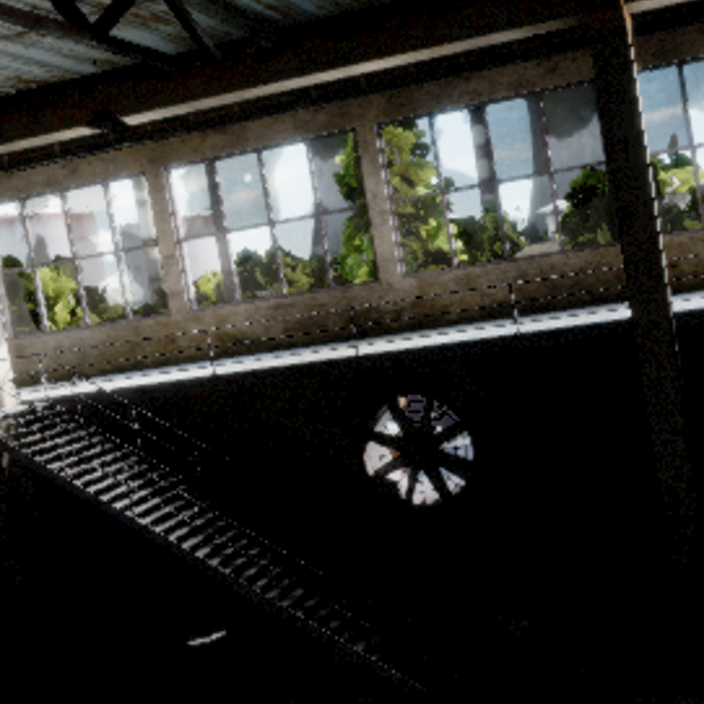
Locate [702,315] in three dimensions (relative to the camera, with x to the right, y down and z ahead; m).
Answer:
(4.46, -0.47, 9.86)

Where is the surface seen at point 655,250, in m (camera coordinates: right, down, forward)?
(3.65, -1.22, 9.35)

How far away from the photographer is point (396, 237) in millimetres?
14024

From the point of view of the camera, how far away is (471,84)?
513 inches

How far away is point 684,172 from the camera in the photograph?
2567 centimetres

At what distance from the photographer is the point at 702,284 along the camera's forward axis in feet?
39.3

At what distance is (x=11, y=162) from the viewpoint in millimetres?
16757

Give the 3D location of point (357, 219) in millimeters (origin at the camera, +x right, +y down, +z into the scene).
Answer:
(421, -4973, 30807)

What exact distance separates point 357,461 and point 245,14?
752 cm

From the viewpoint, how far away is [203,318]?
51.5ft

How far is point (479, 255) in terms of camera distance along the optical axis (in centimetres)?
3196

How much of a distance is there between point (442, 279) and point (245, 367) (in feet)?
11.2

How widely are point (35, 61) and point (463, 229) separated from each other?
20325 mm

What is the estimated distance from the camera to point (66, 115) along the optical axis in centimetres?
1245

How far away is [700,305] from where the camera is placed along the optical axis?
10.1 metres
